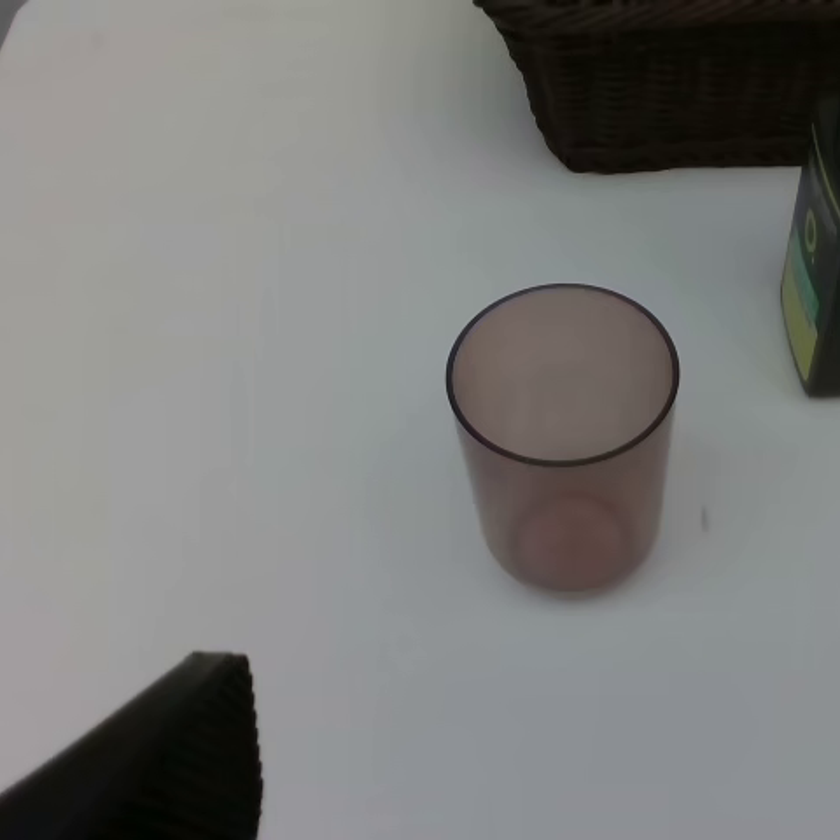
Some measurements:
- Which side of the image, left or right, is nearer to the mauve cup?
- right
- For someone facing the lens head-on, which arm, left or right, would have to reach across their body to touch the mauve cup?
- right
